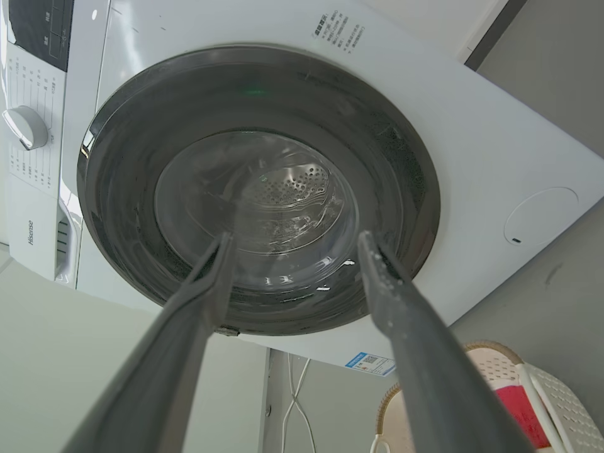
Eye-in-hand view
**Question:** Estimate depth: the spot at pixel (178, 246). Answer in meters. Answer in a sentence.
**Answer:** In this image, the depth of the spot at pixel (178, 246) is roughly 0.505m.

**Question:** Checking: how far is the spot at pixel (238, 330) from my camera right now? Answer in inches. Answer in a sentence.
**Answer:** The z-distance from the camera to the spot at pixel (238, 330) is 22.5in.

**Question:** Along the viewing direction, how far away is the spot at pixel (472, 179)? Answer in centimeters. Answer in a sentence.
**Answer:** Measured from the camera, the spot at pixel (472, 179) is 45.0cm away.

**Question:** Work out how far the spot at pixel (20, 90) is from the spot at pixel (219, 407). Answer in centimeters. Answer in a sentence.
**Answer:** Measured point to point, the spot at pixel (20, 90) and the spot at pixel (219, 407) are 129.6cm apart.

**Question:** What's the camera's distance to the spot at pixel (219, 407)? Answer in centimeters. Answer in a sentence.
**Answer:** The spot at pixel (219, 407) appears at a camera distance of 128.3cm.

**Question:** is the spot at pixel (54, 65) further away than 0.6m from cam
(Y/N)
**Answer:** N

